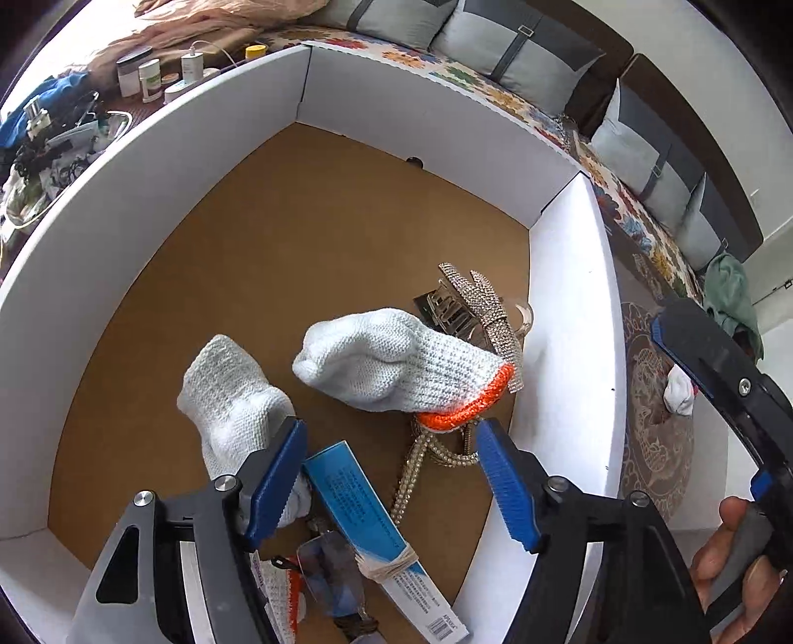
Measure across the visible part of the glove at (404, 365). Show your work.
Actual size ≈ 4.4 cm
Endpoints: (383, 411), (424, 324)
Size in the image = √((424 - 383)² + (411 - 324)²) = 96 px
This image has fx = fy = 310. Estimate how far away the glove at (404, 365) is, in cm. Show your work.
Distance = focal length · actual size / size in the image = 310 · 4.4 / 96 = 14.2 cm
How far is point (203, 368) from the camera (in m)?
0.112
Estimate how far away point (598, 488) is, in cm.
10.6
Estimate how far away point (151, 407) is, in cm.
14.2
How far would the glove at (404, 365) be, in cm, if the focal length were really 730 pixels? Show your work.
Distance = focal length · actual size / size in the image = 730 · 4.4 / 96 = 33.5 cm
